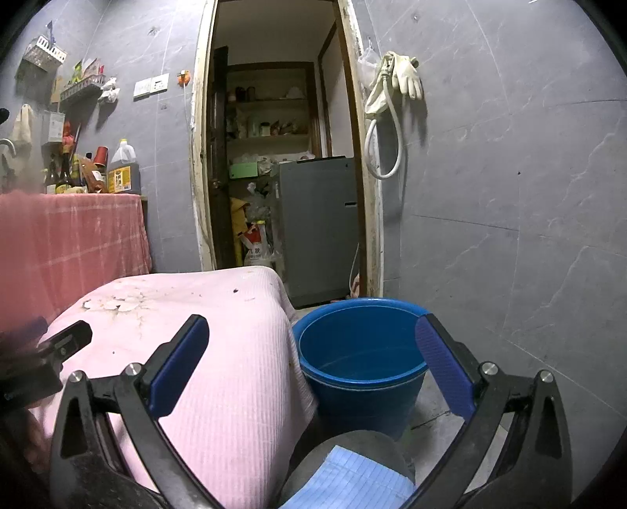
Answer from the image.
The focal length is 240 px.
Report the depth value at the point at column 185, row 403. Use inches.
6.1 inches

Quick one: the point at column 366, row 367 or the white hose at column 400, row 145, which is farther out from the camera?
The white hose at column 400, row 145

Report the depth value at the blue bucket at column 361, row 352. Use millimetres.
515 millimetres

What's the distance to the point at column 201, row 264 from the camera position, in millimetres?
883 millimetres

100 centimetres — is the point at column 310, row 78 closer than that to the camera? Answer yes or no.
No

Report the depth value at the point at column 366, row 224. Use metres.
1.022 metres

